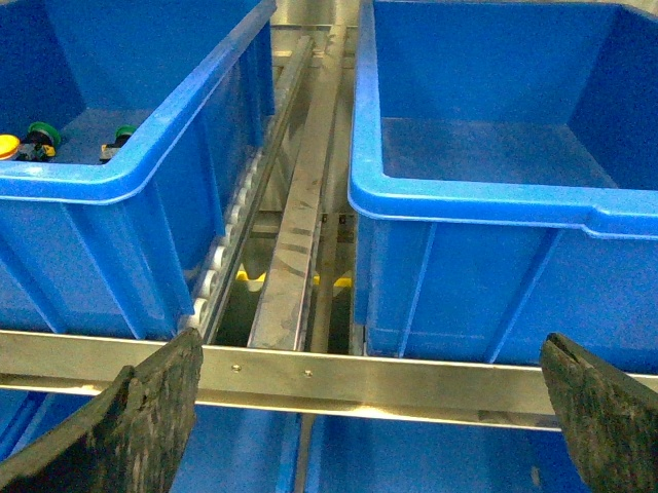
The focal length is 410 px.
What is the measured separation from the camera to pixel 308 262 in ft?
1.240

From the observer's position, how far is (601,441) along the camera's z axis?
3.22 inches

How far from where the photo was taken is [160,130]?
0.250m

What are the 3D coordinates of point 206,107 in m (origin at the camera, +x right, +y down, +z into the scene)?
(-0.098, -0.115, 0.327)

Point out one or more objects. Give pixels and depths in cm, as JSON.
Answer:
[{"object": "steel crossbar", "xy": [309, 375], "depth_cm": 29.8}, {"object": "roller track", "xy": [221, 258], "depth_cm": 39.0}]

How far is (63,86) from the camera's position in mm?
603

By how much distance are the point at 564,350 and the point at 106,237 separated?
247 mm

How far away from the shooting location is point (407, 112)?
655 mm

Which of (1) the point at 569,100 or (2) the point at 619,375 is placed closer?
(2) the point at 619,375

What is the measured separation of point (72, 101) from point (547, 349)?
0.733m

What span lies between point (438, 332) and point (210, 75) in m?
0.263

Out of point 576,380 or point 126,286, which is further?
point 126,286

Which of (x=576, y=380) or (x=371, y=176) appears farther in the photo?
(x=371, y=176)

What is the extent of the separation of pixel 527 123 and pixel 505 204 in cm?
53.9

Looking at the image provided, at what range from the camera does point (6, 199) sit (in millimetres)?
226

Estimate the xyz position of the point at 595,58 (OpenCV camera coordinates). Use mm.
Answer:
(370, -268, 564)

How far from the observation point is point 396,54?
59.7 cm

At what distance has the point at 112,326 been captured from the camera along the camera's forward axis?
12.52 inches
